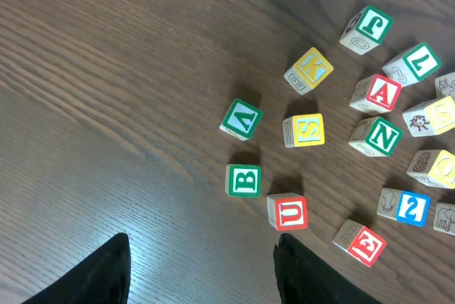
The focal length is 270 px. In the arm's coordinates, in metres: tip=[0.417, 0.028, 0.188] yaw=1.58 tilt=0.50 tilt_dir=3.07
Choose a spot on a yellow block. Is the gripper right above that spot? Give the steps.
Yellow block: pixel (313, 67)
Where the gripper would land: (191, 192)
Error right in the picture: about 0.117 m
Error up in the picture: about 0.123 m
Picture right, in the arm's axes = (cos(yaw), sin(yaw)) = (cos(1.58), sin(1.58)) = (-0.009, 1.000)
Picture up, in the arm's axes = (-sin(yaw), cos(yaw)) = (-1.000, -0.009)
Move = error right * picture right + error up * picture up = 0.117 * (-0.009, 1.000) + 0.123 * (-1.000, -0.009) = (-0.124, 0.116) m
Goal = tip + move = (0.417, 0.028) + (-0.124, 0.116) = (0.293, 0.144) m
Distance to move = sqrt((-0.124)^2 + 0.116^2) = 0.170 m
Lined up (within 0.02 m)? 0.170 >= 0.02, so no
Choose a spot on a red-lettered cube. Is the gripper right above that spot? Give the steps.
Red-lettered cube: pixel (368, 245)
Where the gripper would land: (191, 192)
Error right in the picture: about 0.172 m
Error up in the picture: about -0.048 m
Picture right, in the arm's axes = (cos(yaw), sin(yaw)) = (cos(1.58), sin(1.58)) = (-0.009, 1.000)
Picture up, in the arm's axes = (-sin(yaw), cos(yaw)) = (-1.000, -0.009)
Move = error right * picture right + error up * picture up = 0.172 * (-0.009, 1.000) + (-0.048) * (-1.000, -0.009) = (0.046, 0.172) m
Goal = tip + move = (0.417, 0.028) + (0.046, 0.172) = (0.463, 0.200) m
Distance to move = sqrt(0.046^2 + 0.172^2) = 0.178 m
Lined up (within 0.02 m)? 0.178 >= 0.02, so no
